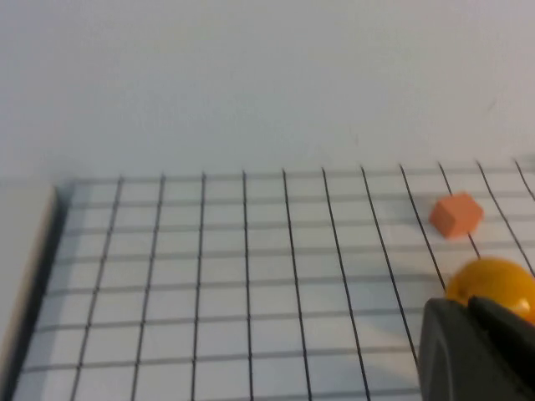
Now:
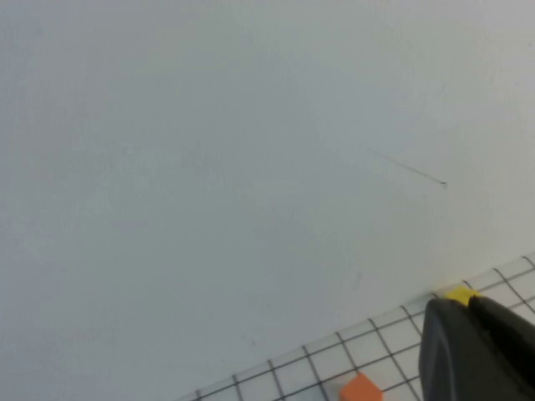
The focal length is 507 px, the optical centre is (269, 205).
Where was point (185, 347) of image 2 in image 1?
[296, 108]
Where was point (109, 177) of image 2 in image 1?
out of view
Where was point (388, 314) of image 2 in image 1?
[498, 162]
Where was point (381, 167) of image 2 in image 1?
out of view
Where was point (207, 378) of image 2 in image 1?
[300, 157]
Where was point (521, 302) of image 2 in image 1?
out of view
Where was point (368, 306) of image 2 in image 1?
[486, 140]
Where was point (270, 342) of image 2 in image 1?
[375, 141]
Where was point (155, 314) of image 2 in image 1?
[286, 51]
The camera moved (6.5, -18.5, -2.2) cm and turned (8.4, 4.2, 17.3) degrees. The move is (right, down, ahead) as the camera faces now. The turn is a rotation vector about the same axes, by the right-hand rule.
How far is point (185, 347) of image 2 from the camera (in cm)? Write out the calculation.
Same point in image 1: (296, 108)
Lens distortion: small
With the camera's turn undone = (296, 108) rotated by (-8.4, -4.2, -17.3) degrees = (241, 184)
Parallax in y = 184 - 347 = -163 px
Pixels from centre = 184 - 205 = -21 px
Depth = (focal length · move down - pixels from centre · move ahead) / parallax = (507 · (-18.5) - (-21) · (-2.2)) / (-163) = (-9379.5 - 46.2) / (-163) = -9425.7 / (-163) = 57.8 cm
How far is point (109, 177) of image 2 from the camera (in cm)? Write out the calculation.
Same point in image 1: out of view, so can't triangulate
Depth by eye ≈ 41.6 cm
